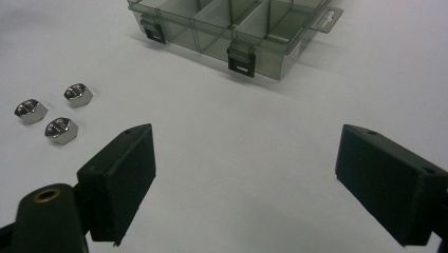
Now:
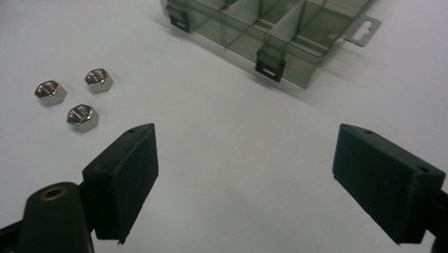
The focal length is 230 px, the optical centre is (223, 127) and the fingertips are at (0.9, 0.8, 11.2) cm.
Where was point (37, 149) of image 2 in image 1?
[15, 165]
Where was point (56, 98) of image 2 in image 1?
[36, 115]
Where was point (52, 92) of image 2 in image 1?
[31, 109]
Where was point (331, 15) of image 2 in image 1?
[300, 14]
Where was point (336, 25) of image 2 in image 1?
[303, 21]
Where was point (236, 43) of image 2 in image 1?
[210, 48]
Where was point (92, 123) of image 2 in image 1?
[71, 135]
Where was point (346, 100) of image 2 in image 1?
[320, 87]
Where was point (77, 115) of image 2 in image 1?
[56, 128]
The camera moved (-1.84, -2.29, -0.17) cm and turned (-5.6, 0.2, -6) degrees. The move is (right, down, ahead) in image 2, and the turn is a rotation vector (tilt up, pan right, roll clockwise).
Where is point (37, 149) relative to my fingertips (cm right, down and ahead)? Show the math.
In image 1: (15, 165)
Lens distortion: small
With the camera's turn undone = (15, 165) rotated by (5.6, -0.2, 6) degrees = (13, 121)
Disparity in y = 121 - 149 = -28 px
Pixels from centre = 121 - 127 = -6 px
Depth = (focal length * move down - pixels from centre * move ahead) / disparity = (230 * (-2.29) - (-6) * (-0.17)) / (-28) = (-526.7 - 1.02) / (-28) = -527.72 / (-28) = 18.8 cm
Right of the camera = (x - centre x) * depth / focal length = (37 - 223) * 18.8 / 230 = -15.2 cm
Down from the camera = (y - centre y) * depth / focal length = (149 - 127) * 18.8 / 230 = 1.8 cm
From the fingertips = (right, down, depth) - fingertips = (-15.2, 1.8, 18.8) - (0.9, 0.8, 11.2) = (-16.1, 1.0, 7.6) cm
Between the fingers? no
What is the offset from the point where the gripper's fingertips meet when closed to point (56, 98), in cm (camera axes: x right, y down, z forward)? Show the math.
In image 1: (36, 115)
Lens distortion: small
With the camera's turn undone = (36, 115) rotated by (5.6, -0.2, 6) degrees = (35, 72)
Disparity in y = 72 - 98 = -26 px
Pixels from centre = 72 - 127 = -55 px
Depth = (focal length * move down - pixels from centre * move ahead) / disparity = (230 * (-2.29) - (-55) * (-0.17)) / (-26) = (-526.7 - 9.35) / (-26) = -536.05 / (-26) = 20.6 cm
Right of the camera = (x - centre x) * depth / focal length = (56 - 223) * 20.6 / 230 = -15.0 cm
Down from the camera = (y - centre y) * depth / focal length = (98 - 127) * 20.6 / 230 = -2.6 cm
From the fingertips = (right, down, depth) - fingertips = (-15.0, -2.6, 20.6) - (0.9, 0.8, 11.2) = (-15.9, -3.4, 9.4) cm
Between the fingers? no
